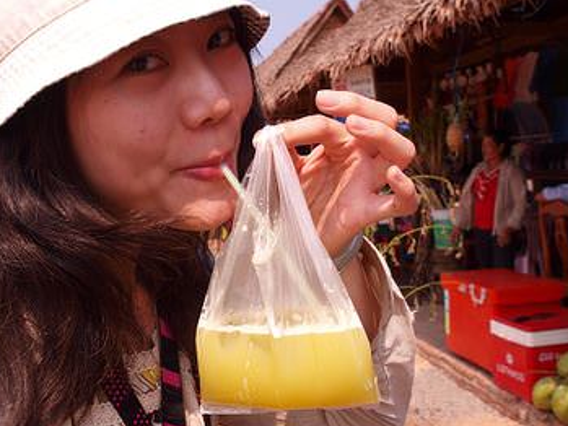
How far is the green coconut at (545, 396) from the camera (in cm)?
414.5
